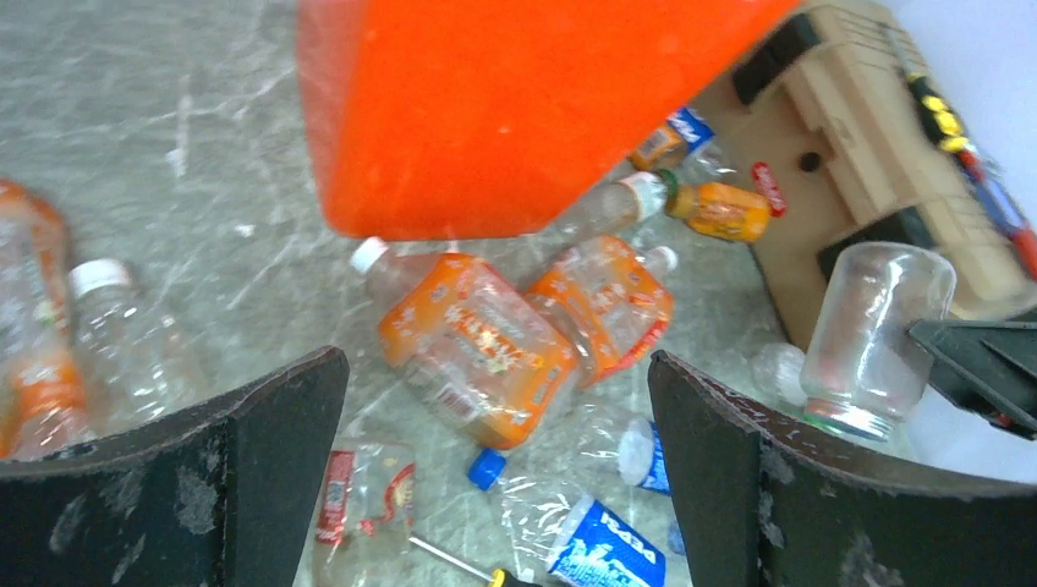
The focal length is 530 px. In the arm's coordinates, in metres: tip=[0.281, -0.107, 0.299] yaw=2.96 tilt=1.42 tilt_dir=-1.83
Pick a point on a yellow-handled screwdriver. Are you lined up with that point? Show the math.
Yellow-handled screwdriver: at (459, 563)
Where the gripper would land if lowered vertically: (344, 485)
Gap right in the picture ≈ 0.100 m
Gap up in the picture ≈ -0.039 m
Picture right, in the arm's axes = (cos(yaw), sin(yaw)) = (cos(2.96), sin(2.96)) = (-0.984, 0.181)
Picture up, in the arm's axes = (-sin(yaw), cos(yaw)) = (-0.181, -0.984)
Move = gap right × picture right + gap up × picture up = 0.100 × (-0.984, 0.181) + (-0.039) × (-0.181, -0.984) = (-0.091, 0.056) m
Goal = tip + move = (0.281, -0.107) + (-0.091, 0.056) = (0.190, -0.051) m
Length of the move = √((-0.091)² + 0.056²) = 0.107 m
Lined up (within 0.02 m)? 0.107 ≥ 0.02, so no
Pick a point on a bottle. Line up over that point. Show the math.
Bottle: at (484, 360)
Where the gripper would land if lowered vertically: (344, 485)
Gap right in the picture ≈ 0.085 m
Gap up in the picture ≈ 0.096 m
Picture right, in the arm's axes = (cos(yaw), sin(yaw)) = (cos(2.96), sin(2.96)) = (-0.984, 0.181)
Picture up, in the arm's axes = (-sin(yaw), cos(yaw)) = (-0.181, -0.984)
Move = gap right × picture right + gap up × picture up = 0.085 × (-0.984, 0.181) + 0.096 × (-0.181, -0.984) = (-0.101, -0.079) m
Goal = tip + move = (0.281, -0.107) + (-0.101, -0.079) = (0.180, -0.186) m
Length of the move = √((-0.101)² + (-0.079)²) = 0.128 m
Lined up before moving (within 0.02 m)? 0.128 ≥ 0.02, so no
